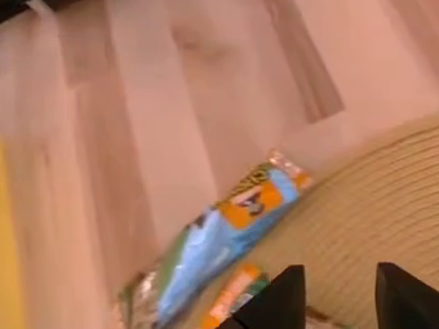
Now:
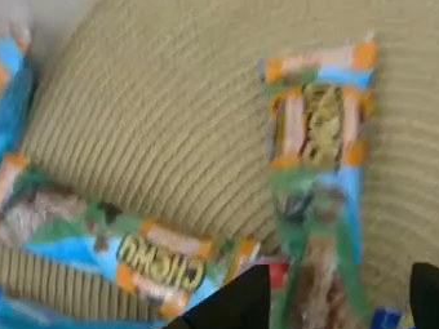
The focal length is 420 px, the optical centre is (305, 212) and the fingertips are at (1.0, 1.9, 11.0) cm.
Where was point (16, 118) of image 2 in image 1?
[261, 233]
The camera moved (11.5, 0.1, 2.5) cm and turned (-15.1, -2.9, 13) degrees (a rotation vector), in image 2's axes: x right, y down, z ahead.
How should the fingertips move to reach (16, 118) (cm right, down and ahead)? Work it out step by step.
Match in image 1: (261, 233)
Lens distortion: small
With the camera's turn undone = (261, 233) rotated by (15.1, 2.9, -13) degrees = (275, 129)
Disparity in x = 275 - 16 = 259 px
Pixels from centre = 275 - 305 = -30 px
Depth = (focal length × move right - pixels from centre × move ahead) / disparity = (420 × 11.5 - (-30) × 2.5) / 259 = (4830 - (-75)) / 259 = 4905 / 259 = 18.9 cm
Right of the camera ≈ -13.2 cm
Down from the camera ≈ -4.3 cm
From the fingertips = (right, down, depth) - fingertips = (-13.2, -4.3, 18.9) - (1.0, 1.9, 11.0) = (-14.2, -6.2, 7.9) cm
Would the fingertips close on that exact spot? no
